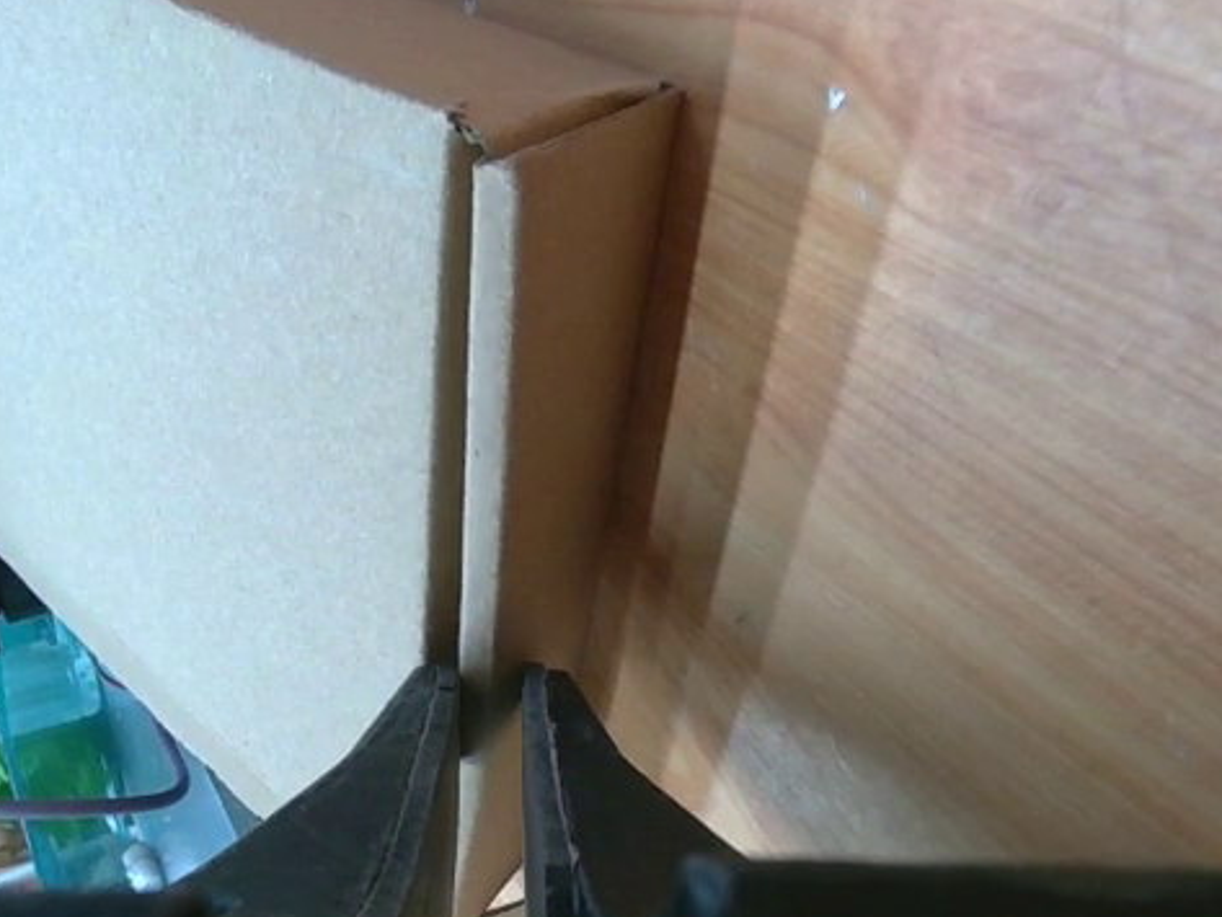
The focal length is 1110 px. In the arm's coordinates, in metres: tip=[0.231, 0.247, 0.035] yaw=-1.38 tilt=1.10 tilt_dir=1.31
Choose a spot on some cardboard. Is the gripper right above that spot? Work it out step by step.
Cardboard: at (246, 207)
Spot straight below the gripper: (613, 637)
Offset right in the picture ≈ -0.016 m
Offset up in the picture ≈ 0.062 m
Picture right, in the arm's axes = (cos(yaw), sin(yaw)) = (cos(-1.38), sin(-1.38)) = (0.190, -0.982)
Picture up, in the arm's axes = (-sin(yaw), cos(yaw)) = (0.982, 0.190)
Move = offset right · picture right + offset up · picture up = -0.016 · (0.190, -0.982) + 0.062 · (0.982, 0.190) = (0.058, 0.027) m
New position = tip + move = (0.231, 0.247) + (0.058, 0.027) = (0.289, 0.274) m
Length of the move = √(0.058² + 0.027²) = 0.064 m
Lined up (within 0.02 m)? 0.064 ≥ 0.02, so no
